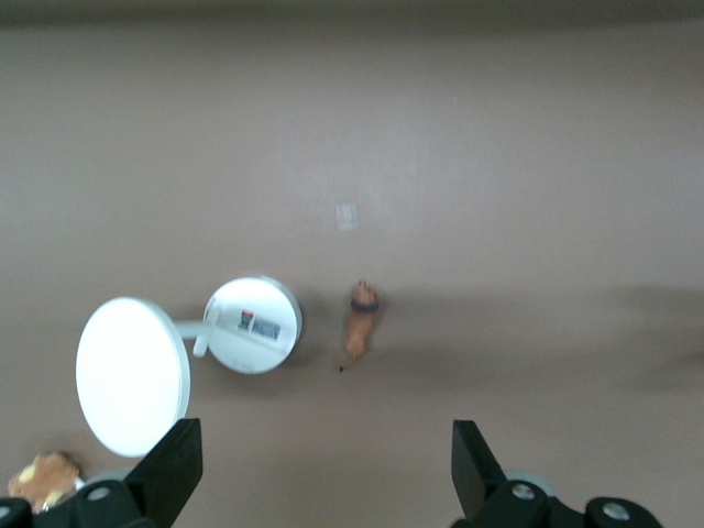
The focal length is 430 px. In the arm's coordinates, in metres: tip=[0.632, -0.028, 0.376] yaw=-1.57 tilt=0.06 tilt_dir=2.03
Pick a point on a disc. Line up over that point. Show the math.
Disc: pixel (132, 374)
Where the gripper would land: (361, 292)
Gap right in the image ≈ -0.163 m
Gap up in the image ≈ -0.031 m
Image right, in the arm's axes = (cos(yaw), sin(yaw)) = (cos(-1.57), sin(-1.57)) = (0.001, -1.000)
Image up, in the arm's axes = (-sin(yaw), cos(yaw)) = (1.000, 0.001)
Move = gap right × image right + gap up × image up = -0.163 × (0.001, -1.000) + (-0.031) × (1.000, 0.001) = (-0.031, 0.163) m
Goal = tip + move = (0.632, -0.028) + (-0.031, 0.163) = (0.601, 0.135) m
Length of the move = √((-0.031)² + 0.163²) = 0.166 m
Already lined up (within 0.02 m)? 0.166 ≥ 0.02, so no
